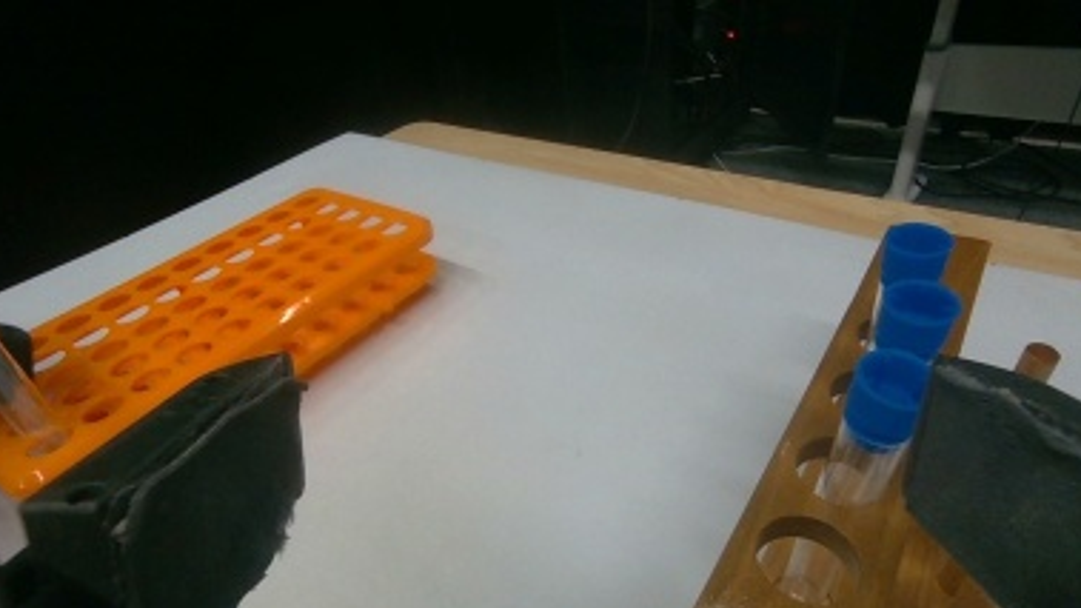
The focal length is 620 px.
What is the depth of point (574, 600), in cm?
23.0
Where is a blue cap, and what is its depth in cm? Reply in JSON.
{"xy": [888, 381], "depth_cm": 13.2}
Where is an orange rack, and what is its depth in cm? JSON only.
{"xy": [292, 281], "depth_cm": 34.4}
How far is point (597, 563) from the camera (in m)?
0.241
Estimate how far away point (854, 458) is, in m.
0.141
